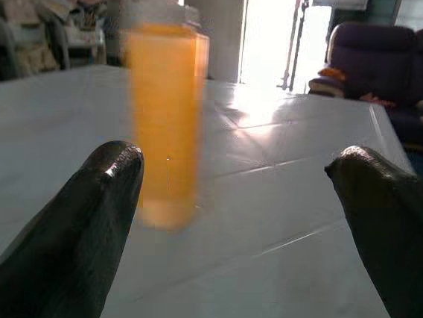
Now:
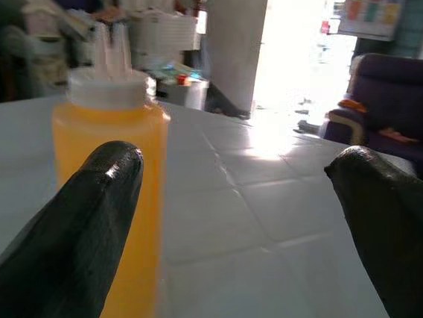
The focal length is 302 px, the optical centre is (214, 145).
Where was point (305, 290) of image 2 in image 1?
[292, 186]
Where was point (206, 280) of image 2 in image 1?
[213, 185]
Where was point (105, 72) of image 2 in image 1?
moved
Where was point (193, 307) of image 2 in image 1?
[206, 199]
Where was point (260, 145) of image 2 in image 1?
[247, 100]
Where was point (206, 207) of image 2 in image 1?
[206, 143]
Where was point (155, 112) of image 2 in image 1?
moved
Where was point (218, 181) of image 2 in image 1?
[214, 126]
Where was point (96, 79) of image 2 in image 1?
moved
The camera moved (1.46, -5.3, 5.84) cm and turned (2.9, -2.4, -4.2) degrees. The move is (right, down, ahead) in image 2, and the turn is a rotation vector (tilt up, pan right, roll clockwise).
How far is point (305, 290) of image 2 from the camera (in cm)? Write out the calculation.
Same point in image 1: (292, 186)
Lens distortion: small
With the camera's turn undone = (292, 186) rotated by (-2.9, 2.4, 4.2) degrees = (303, 208)
Disparity in y = 208 - 290 = -82 px
Pixels from centre = 208 - 145 = 63 px
Depth = (focal length · move down - pixels from centre · move ahead) / disparity = (302 · (-5.3) - 63 · 5.84) / (-82) = (-1600.6 - 367.92) / (-82) = -1968.52 / (-82) = 24.0 cm
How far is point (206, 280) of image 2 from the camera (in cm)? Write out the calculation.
Same point in image 1: (213, 185)
Lens distortion: small
With the camera's turn undone = (213, 185) rotated by (-2.9, 2.4, 4.2) degrees = (222, 201)
Disparity in y = 201 - 280 = -79 px
Pixels from centre = 201 - 145 = 56 px
Depth = (focal length · move down - pixels from centre · move ahead) / disparity = (302 · (-5.3) - 56 · 5.84) / (-79) = (-1600.6 - 327.04) / (-79) = -1927.64 / (-79) = 24.4 cm
